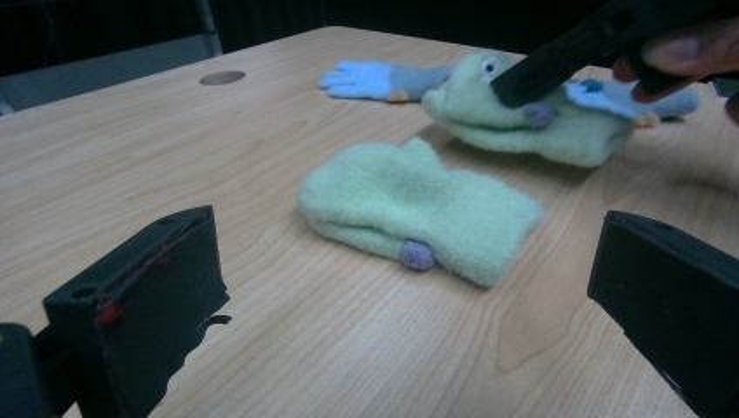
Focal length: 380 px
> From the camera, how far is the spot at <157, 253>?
7.0 centimeters
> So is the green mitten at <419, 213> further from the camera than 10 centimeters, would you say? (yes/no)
Yes
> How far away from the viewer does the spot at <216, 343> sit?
14.9 centimeters
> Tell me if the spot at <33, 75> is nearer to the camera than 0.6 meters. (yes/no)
No
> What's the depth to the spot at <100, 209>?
22.5 centimeters
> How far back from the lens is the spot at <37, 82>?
110.9 centimeters
